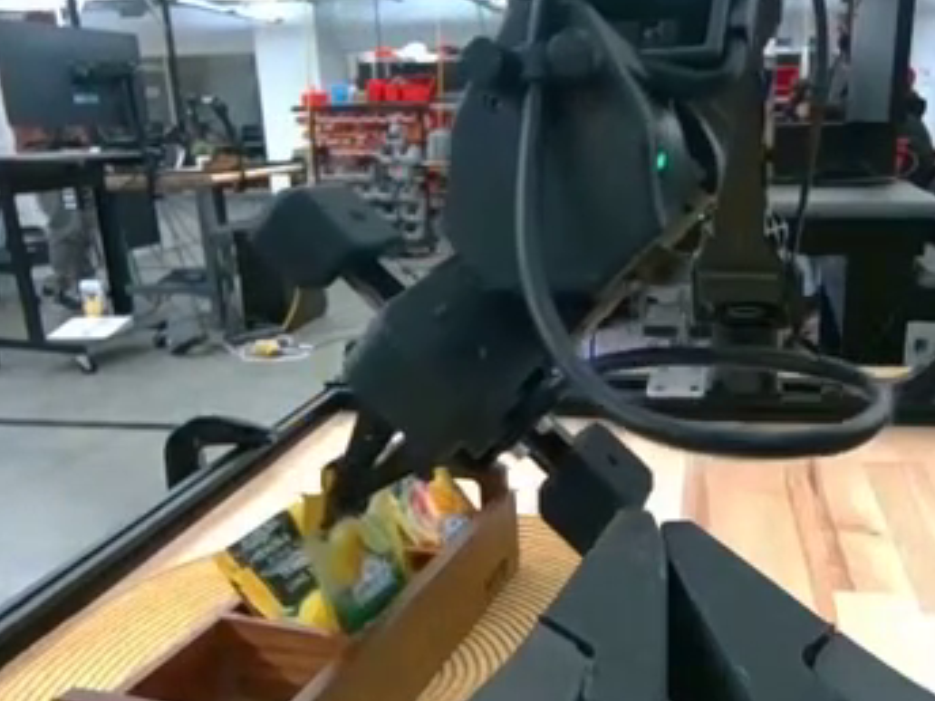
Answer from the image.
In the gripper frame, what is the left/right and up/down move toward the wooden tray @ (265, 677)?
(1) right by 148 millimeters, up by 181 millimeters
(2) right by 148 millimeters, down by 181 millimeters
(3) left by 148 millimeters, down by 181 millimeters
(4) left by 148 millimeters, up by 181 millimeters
3
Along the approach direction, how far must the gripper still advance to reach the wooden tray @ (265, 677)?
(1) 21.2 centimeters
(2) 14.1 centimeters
1
